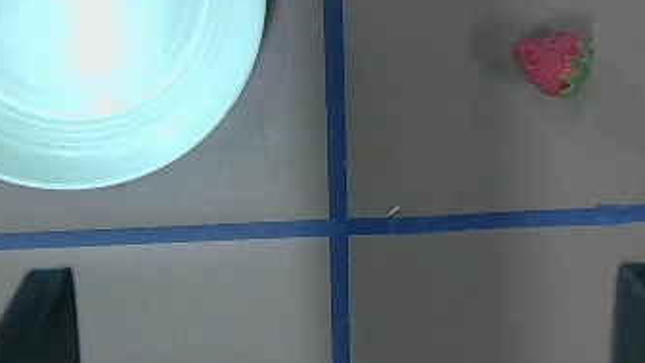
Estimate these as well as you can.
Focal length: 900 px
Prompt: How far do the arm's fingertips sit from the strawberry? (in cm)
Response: The distance from the fingertips to the strawberry is 30 centimeters.

